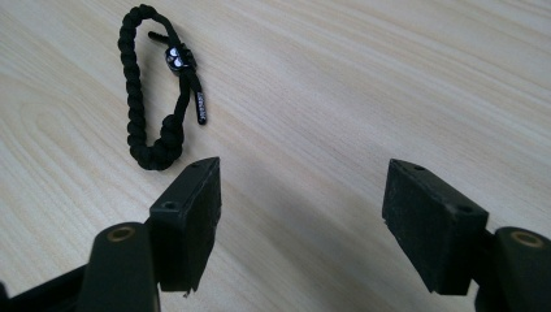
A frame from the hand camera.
Q: I need the actual distance from the light wooden table at (391, 85) to pixel (22, 285), not the on-screen one. Tell me briefly.
A: Around 199mm, point to point.
Q: Give the depth of pixel (213, 73) relative to the camera. Tell me briefly.
A: Maybe 153mm.
Q: Straight-line distance, pixel (272, 274) to pixel (148, 117)? Tell me briefly.
A: Roughly 101mm.
Q: Range to pixel (486, 242)? Answer in a sentence.
A: It's 67mm away.
Q: For this image, determine the depth of the light wooden table at (391, 85). Tell me briefly.
A: Around 140mm.
Q: Estimate depth: pixel (22, 285). Tell me briefly.
A: About 130mm.
